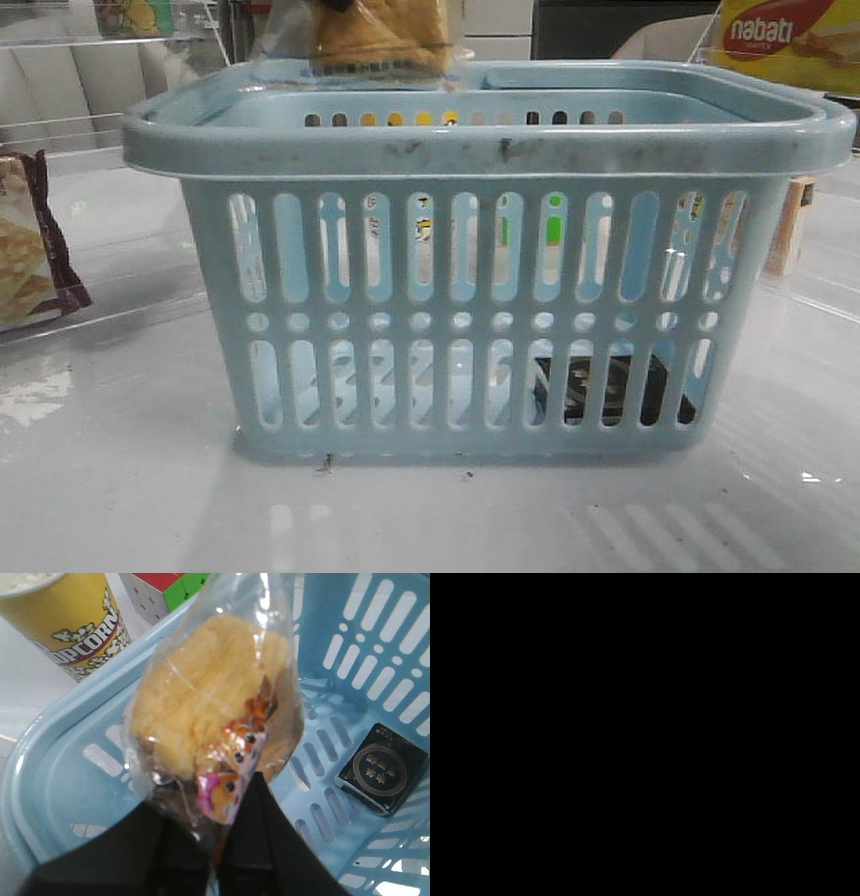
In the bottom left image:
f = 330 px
1. What's the straight distance from pixel (276, 845) over to the tissue seen at (382, 768) in cm? Just the number.
27.2
2. What's the straight distance from the bread seen at (209, 714) over to pixel (14, 693) in cm? Just the number.
44.3
3. What's the straight distance from pixel (329, 721) over to the basket seen at (40, 775) in cm? Just the number.
28.6
4. What's the straight distance from pixel (65, 680) over to pixel (296, 781) in cm? Just the number.
32.3
5. What's the straight distance from pixel (202, 817) over to pixel (168, 633) in cm? Just the number.
16.0
6. I'd like to know which is nearer the camera: the tissue seen at (382, 768) or the bread seen at (209, 714).
bread
7. does the camera sit more than 40 cm from the basket seen at (40, 775)
No
8. Judge whether pixel (65, 680) lies more than 21 cm away from the camera.
Yes
